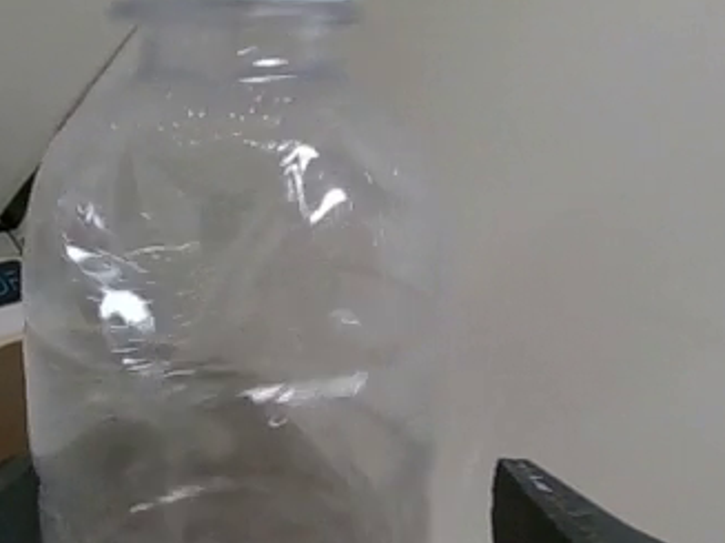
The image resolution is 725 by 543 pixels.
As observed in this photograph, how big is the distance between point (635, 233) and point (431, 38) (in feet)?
0.548

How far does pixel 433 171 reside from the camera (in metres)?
0.558

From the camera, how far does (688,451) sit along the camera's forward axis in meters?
0.511

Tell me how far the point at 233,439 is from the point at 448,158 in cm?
43.1

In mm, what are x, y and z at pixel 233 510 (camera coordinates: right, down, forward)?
(-21, 38, 135)

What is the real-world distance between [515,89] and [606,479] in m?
0.241

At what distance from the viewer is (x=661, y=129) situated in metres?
0.494

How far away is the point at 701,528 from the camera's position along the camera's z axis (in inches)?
20.23

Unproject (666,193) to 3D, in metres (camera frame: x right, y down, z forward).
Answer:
(0.165, -0.041, 0.497)

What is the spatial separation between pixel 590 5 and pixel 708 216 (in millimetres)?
131

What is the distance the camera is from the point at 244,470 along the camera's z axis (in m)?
0.137

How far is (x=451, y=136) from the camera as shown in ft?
1.801

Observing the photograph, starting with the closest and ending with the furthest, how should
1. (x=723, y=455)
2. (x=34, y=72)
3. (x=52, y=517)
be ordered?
(x=52, y=517) < (x=723, y=455) < (x=34, y=72)

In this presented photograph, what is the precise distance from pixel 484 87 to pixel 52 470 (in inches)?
17.36

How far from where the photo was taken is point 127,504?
133 millimetres

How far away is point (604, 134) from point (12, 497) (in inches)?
17.27

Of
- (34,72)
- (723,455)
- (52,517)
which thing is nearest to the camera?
(52,517)

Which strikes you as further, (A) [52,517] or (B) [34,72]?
(B) [34,72]

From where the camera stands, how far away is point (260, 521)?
0.136 metres

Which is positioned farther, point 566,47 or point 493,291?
point 493,291

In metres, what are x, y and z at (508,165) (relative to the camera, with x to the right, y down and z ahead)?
(0.086, -0.062, 0.535)

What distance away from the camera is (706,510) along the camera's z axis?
1.676ft

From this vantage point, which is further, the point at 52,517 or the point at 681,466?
the point at 681,466
